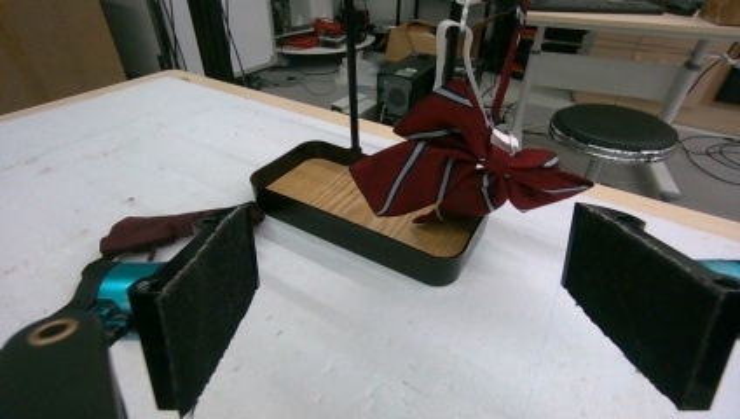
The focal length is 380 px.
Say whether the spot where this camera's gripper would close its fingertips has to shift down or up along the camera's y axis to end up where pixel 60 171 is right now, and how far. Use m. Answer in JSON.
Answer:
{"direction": "up", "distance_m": 0.046}

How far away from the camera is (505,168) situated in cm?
24.7

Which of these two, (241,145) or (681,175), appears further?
(681,175)

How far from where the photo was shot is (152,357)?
0.062m

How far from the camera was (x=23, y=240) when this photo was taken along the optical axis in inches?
12.29

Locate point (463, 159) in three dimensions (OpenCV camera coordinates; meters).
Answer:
(0.061, -0.032, 0.246)

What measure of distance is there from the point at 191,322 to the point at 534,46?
1.780m

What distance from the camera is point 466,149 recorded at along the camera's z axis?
0.792 feet

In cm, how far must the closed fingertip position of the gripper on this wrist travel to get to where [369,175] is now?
13.8

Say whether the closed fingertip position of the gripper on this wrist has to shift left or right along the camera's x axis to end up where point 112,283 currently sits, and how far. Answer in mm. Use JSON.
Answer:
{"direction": "left", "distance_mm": 58}

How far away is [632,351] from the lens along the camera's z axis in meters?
0.075

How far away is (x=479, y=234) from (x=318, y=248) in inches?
5.11

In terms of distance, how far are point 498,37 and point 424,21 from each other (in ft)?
1.741

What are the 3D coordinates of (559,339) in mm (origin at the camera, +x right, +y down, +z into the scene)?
(121, 83, 241)

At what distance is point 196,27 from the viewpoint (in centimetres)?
135.1

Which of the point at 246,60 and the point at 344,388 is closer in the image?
the point at 344,388

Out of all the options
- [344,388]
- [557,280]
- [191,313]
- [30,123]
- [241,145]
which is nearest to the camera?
[191,313]

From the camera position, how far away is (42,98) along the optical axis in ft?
5.267

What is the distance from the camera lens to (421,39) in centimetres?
229.1

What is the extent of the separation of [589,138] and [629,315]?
107.9 cm

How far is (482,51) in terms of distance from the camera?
8.297 feet

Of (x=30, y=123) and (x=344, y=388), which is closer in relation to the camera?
(x=344, y=388)

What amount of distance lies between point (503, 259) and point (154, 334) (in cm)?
28.0

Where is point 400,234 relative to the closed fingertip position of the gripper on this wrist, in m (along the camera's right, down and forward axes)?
(0.016, 0.014, 0.197)

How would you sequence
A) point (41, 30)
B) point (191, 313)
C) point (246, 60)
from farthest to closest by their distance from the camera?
point (246, 60), point (41, 30), point (191, 313)

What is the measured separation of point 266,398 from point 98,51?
6.859 ft

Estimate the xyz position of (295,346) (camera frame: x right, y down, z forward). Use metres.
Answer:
(-0.046, 0.086, 0.236)
